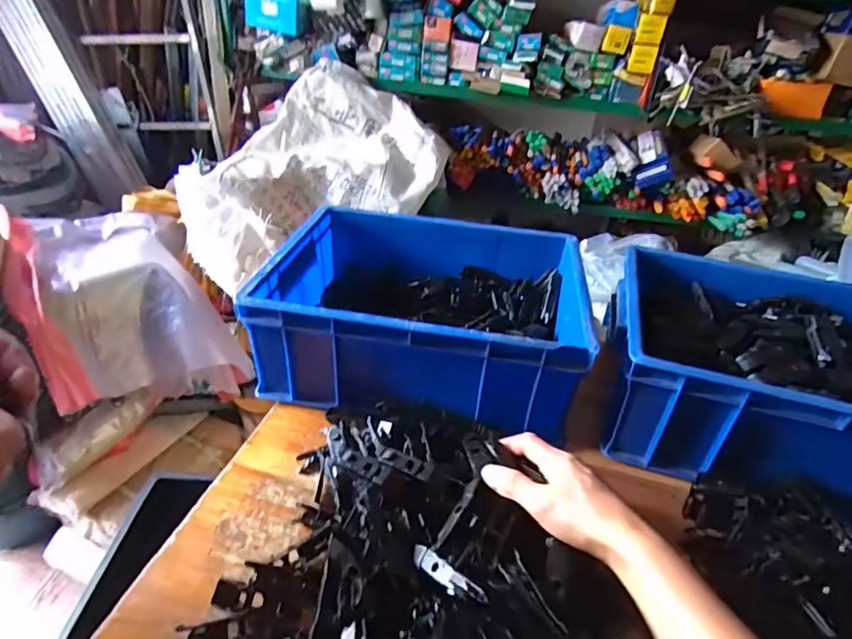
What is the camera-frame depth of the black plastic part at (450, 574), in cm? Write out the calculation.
Edges: (414, 546), (487, 603)
Actual span across the line of sight ≈ 6.3 cm
Apparent span = √((487 - 414)² + (603 - 546)²) = 93 px
Focal length ≈ 500 px
Distance from the camera = focal length × actual span / apparent span = 500 × 6.3 / 93 = 33.9 cm
